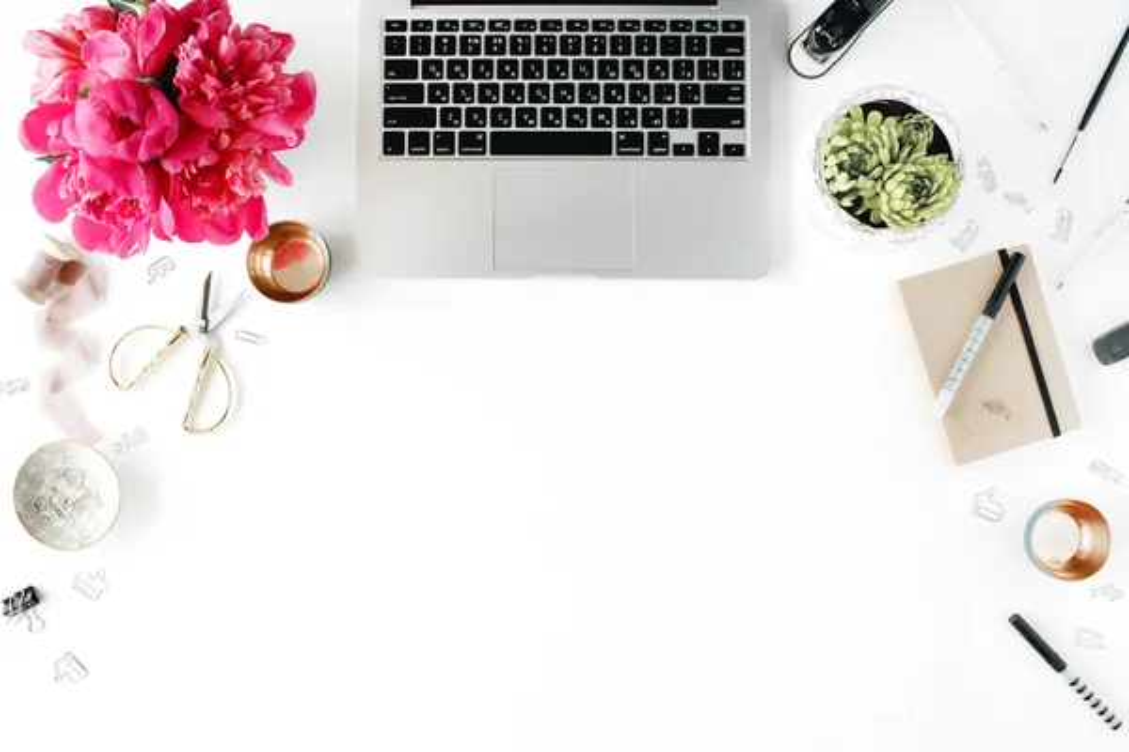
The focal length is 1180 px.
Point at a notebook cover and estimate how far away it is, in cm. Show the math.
Position in the image: (998, 363)
Edges: (951, 267), (1026, 444)
Size in pixels = sqrt((1026 - 951)**2 + (444 - 267)**2) = 192 px
Physical size ~ 14.6 cm
Distance = focal length * physical size / size in pixels = 1180 * 14.6 / 192 = 89.7 cm
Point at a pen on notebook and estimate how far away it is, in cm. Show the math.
Position in the image: (979, 333)
Edges: (936, 414), (1020, 254)
Size in pixels = sqrt((1020 - 936)**2 + (414 - 254)**2) = 181 px
Physical size ~ 13.6 cm
Distance = focal length * physical size / size in pixels = 1180 * 13.6 / 181 = 88.7 cm
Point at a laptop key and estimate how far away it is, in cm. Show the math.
Position in the image: (550, 143)
Edges: (490, 143), (610, 143)
Size in pixels = 610 - 490 = 120 px
Physical size ~ 9.1 cm
Distance = focal length * physical size / size in pixels = 1180 * 9.1 / 120 = 89.5 cm
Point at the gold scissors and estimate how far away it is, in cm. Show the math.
Position in the image: (175, 339)
Edges: (185, 429), (211, 275)
Size in pixels = sqrt((211 - 185)**2 + (429 - 275)**2) = 156 px
Physical size ~ 12.0 cm
Distance = focal length * physical size / size in pixels = 1180 * 12.0 / 156 = 90.8 cm
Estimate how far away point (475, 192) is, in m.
0.891
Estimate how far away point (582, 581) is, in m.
0.904
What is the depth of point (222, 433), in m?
0.912
